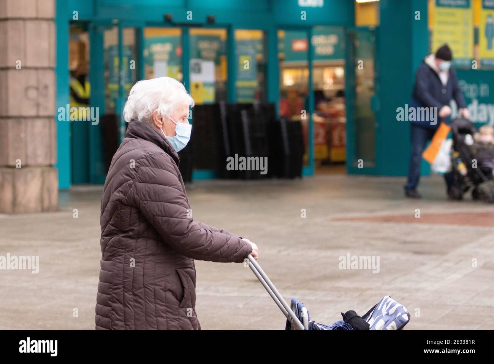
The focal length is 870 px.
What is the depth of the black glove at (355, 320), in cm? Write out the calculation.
Endpoints: (346, 311), (368, 330)
Real size ~ 12.9 cm
Apparent size = sqrt((368 - 346)**2 + (330 - 311)**2) = 29 px
Distance from the camera = focal length * real size / apparent size = 870 * 12.9 / 29 = 387.0 cm
